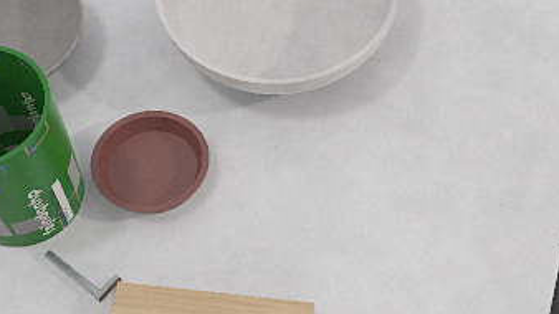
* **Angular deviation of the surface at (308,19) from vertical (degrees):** 90
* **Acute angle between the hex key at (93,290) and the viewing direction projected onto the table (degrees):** 46
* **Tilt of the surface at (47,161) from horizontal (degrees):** 89
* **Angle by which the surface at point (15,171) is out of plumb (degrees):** 0
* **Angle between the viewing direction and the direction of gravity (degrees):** 31
